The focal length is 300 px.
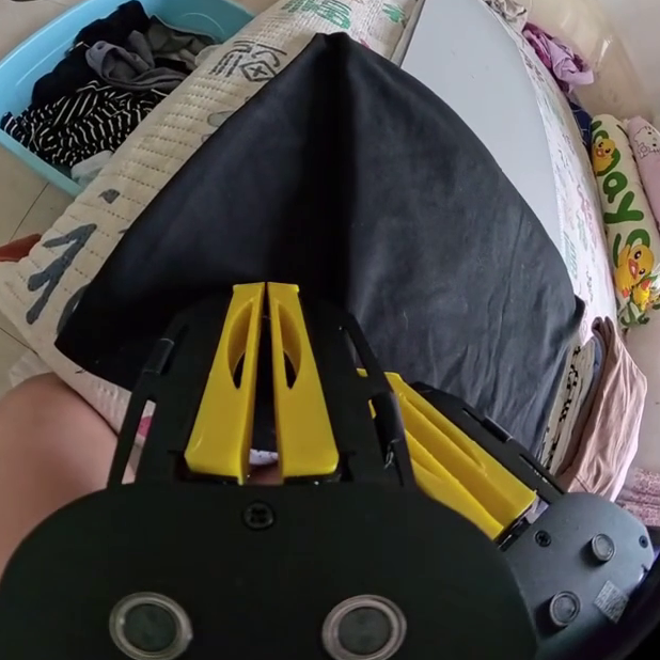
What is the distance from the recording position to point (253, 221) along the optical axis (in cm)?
21.1

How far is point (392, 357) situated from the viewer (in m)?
0.262

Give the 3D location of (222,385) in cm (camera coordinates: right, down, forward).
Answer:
(-2.8, 1.6, 7.8)

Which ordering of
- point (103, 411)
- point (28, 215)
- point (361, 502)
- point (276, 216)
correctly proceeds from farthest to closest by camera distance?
point (28, 215)
point (276, 216)
point (103, 411)
point (361, 502)

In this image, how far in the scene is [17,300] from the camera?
0.146m

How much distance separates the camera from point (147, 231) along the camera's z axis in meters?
0.162

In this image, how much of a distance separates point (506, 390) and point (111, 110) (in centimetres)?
88.2

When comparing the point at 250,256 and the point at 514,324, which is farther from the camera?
the point at 514,324

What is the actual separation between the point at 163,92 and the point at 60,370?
25.69 inches

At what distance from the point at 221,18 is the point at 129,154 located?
711mm

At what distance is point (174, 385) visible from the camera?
7.5 centimetres

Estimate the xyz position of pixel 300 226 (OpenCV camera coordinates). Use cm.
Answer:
(-2.2, -8.1, 22.8)

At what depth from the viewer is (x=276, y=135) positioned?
0.723ft

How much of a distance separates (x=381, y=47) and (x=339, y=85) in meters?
0.225

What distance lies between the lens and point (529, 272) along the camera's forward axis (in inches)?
16.24

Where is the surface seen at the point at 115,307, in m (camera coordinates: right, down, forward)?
(-0.130, -0.010, 0.152)

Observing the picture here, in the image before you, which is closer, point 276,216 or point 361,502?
point 361,502

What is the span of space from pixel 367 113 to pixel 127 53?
24.54 inches

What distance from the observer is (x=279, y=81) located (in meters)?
0.222

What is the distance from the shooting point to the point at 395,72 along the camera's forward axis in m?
0.277

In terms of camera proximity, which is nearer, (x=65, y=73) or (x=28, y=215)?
(x=65, y=73)

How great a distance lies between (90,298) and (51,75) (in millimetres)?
727

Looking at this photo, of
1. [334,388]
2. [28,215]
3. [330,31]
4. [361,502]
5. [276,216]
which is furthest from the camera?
[28,215]
